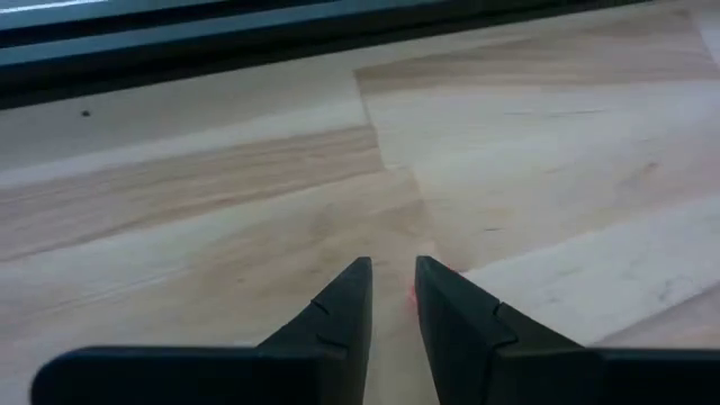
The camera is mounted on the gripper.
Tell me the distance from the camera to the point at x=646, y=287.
Somewhere near 13.8 centimeters.
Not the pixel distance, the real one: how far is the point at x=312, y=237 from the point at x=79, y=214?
Close to 7.7 centimeters.
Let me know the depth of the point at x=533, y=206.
Looks like 14.1 centimeters.
